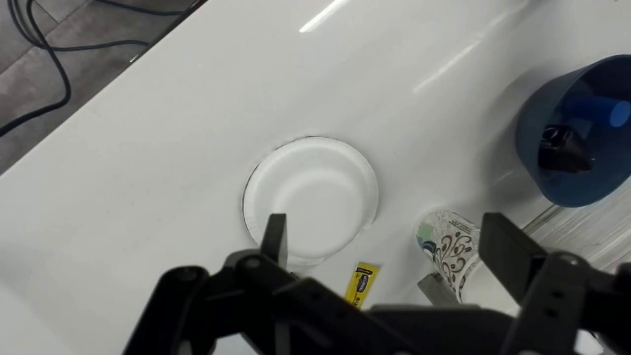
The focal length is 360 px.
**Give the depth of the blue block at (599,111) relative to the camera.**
42.0 centimeters.

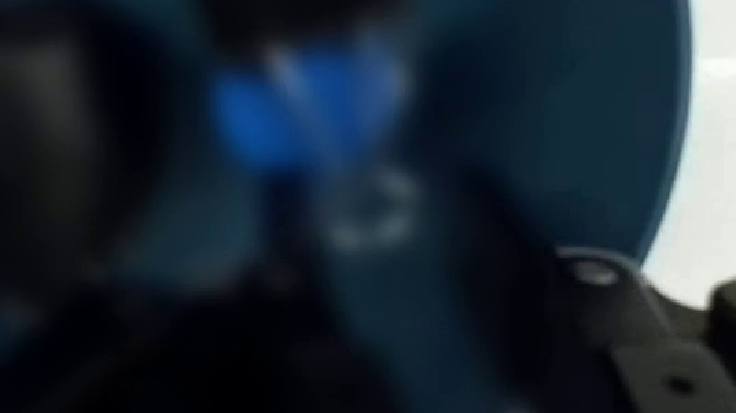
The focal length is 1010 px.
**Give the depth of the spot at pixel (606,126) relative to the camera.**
20.5 centimeters.

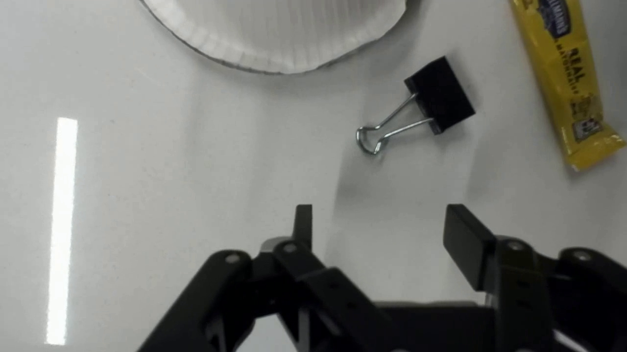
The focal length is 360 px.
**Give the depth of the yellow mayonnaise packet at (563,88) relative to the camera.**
18.1 centimeters.

